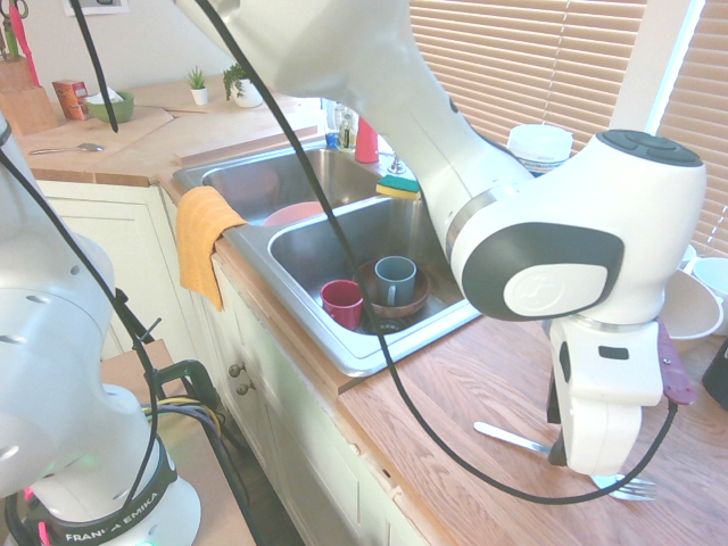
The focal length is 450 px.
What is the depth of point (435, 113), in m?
0.35
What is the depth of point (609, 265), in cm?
29.7
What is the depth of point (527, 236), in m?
0.29
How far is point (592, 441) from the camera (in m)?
0.35
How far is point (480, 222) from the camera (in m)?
0.31
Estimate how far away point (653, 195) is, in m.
0.29
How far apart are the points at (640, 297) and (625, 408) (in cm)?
8.6
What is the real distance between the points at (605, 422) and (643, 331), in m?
0.08
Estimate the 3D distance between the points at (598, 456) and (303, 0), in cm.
37.5
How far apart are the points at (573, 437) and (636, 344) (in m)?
0.09
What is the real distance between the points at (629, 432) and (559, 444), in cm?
11.9
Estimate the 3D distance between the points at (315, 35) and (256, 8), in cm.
2.8
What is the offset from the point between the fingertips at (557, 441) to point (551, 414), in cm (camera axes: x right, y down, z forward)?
0.2, -2.3, 2.4
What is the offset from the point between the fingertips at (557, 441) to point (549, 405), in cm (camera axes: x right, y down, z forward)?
-0.2, -3.6, 1.6
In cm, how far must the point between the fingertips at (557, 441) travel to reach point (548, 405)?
4.0
